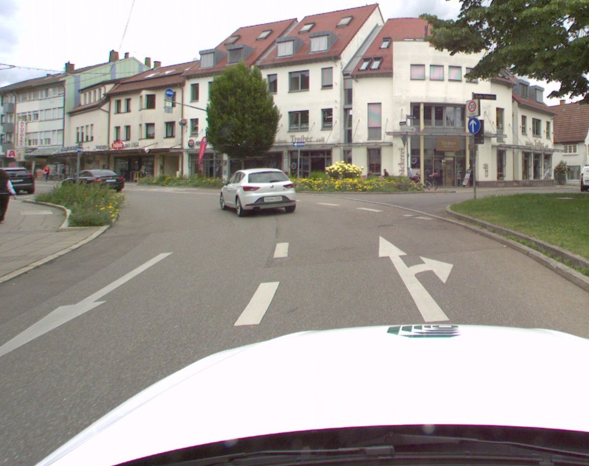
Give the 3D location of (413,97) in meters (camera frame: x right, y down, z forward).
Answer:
(8.45, -9.58, 30.01)

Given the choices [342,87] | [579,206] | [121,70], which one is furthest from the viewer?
[121,70]

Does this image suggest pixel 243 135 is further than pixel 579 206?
Yes

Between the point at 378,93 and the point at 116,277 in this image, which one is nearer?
the point at 116,277

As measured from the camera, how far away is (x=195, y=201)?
2160 centimetres

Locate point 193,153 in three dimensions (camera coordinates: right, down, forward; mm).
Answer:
(-8676, -7244, 42871)

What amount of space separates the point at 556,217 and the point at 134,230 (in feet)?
35.0

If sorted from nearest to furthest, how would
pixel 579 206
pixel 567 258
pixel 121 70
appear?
pixel 567 258
pixel 579 206
pixel 121 70

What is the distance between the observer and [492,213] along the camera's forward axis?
10.1 meters

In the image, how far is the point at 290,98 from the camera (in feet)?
118

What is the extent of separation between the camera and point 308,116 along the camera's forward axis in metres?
39.5

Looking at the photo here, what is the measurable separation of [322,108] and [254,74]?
222 inches

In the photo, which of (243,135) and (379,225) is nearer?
(379,225)

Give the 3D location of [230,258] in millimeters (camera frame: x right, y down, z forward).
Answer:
(-980, 394, 8122)

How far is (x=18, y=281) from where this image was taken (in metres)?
8.01

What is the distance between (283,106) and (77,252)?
1117 inches

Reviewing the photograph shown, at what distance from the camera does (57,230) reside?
1342cm

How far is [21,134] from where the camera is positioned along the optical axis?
216ft

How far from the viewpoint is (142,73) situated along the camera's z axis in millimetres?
53513

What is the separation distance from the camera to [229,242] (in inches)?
390

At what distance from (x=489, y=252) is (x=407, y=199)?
11.1 meters

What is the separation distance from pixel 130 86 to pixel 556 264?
169ft

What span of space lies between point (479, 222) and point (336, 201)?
9706mm
